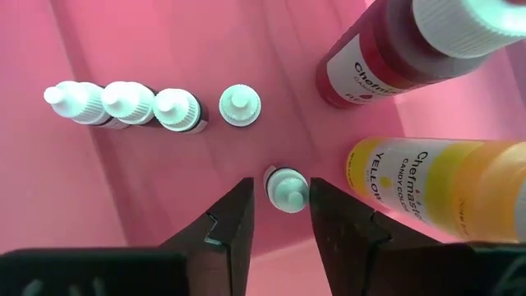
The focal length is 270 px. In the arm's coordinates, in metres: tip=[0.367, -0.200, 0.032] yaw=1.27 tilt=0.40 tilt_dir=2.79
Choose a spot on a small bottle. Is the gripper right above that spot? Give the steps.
Small bottle: at (287, 188)
Going straight down, the gripper lands at: (287, 193)
Offset right in the image ≈ -0.002 m
Offset up in the image ≈ 0.002 m
Image right, in the arm's axes = (cos(yaw), sin(yaw)) = (cos(1.27), sin(1.27)) = (0.296, 0.955)
Image up, in the arm's axes = (-sin(yaw), cos(yaw)) = (-0.955, 0.296)
Move = offset right × image right + offset up × image up = -0.002 × (0.296, 0.955) + 0.002 × (-0.955, 0.296) = (-0.003, -0.001) m
Goal = tip + move = (0.367, -0.200) + (-0.003, -0.001) = (0.364, -0.201) m
Distance to move = √((-0.003)² + (-0.001)²) = 0.003 m
Lined up (within 0.02 m)? 0.003 < 0.02, so yes
